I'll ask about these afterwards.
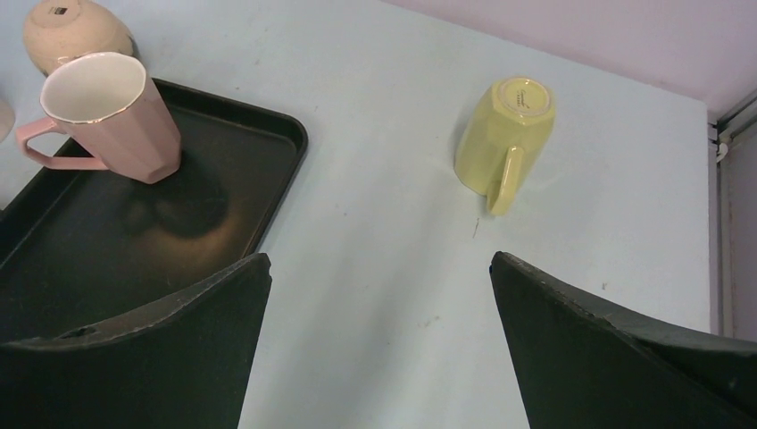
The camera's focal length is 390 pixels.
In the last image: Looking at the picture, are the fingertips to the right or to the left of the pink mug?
Right.
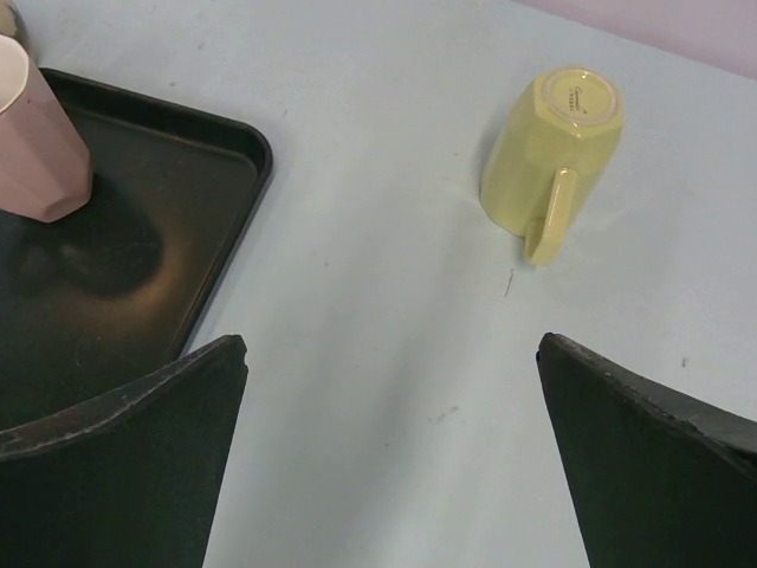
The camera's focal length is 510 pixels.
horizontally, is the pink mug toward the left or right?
Left.
